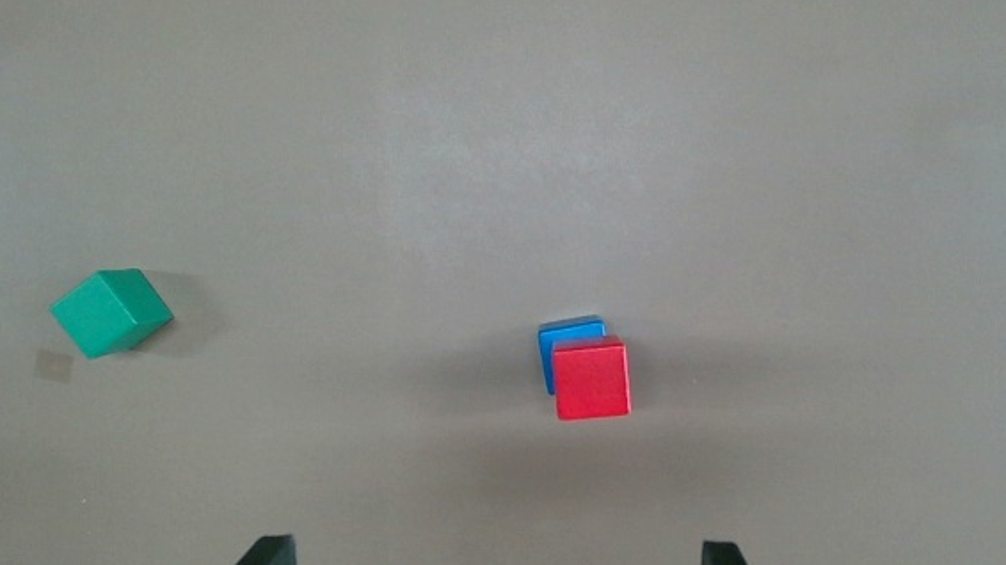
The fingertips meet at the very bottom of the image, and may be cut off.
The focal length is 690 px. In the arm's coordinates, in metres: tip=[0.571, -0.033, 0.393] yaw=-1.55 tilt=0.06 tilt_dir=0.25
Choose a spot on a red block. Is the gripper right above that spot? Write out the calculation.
Red block: pixel (594, 379)
Where the gripper would land: (538, 349)
Offset right in the image ≈ 0.039 m
Offset up in the image ≈ -0.008 m
Image right, in the arm's axes = (cos(yaw), sin(yaw)) = (cos(-1.55), sin(-1.55)) = (0.021, -1.000)
Image up, in the arm's axes = (-sin(yaw), cos(yaw)) = (1.000, 0.021)
Move = offset right · image right + offset up · image up = 0.039 · (0.021, -1.000) + (-0.008) · (1.000, 0.021) = (-0.007, -0.039) m
New position = tip + move = (0.571, -0.033) + (-0.007, -0.039) = (0.564, -0.072) m
Length of the move = √((-0.007)² + (-0.039)²) = 0.040 m
Lined up (within 0.02 m)? 0.040 ≥ 0.02, so no
